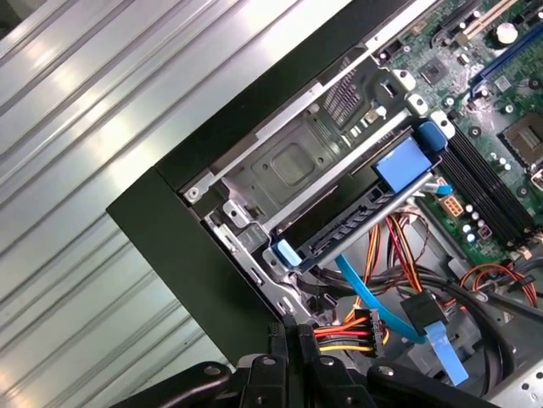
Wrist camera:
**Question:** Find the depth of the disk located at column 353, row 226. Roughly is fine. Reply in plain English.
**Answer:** That's 20 cm.

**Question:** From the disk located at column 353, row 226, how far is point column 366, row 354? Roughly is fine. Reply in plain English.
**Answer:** Best guess: 7 cm.

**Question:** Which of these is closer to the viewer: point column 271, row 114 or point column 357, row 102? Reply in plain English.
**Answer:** Point column 271, row 114 is closest.

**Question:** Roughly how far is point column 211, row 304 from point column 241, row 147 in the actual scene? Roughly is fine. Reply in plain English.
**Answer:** Roughly 9 cm.

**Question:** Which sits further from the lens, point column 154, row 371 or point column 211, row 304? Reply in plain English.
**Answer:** Point column 154, row 371 is more distant.

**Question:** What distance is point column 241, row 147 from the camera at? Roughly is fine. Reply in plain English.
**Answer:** 18 cm, roughly.

